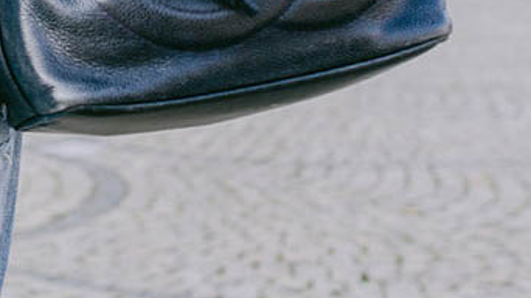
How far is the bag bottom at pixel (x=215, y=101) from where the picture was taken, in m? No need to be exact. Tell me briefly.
Roughly 1.3 meters.
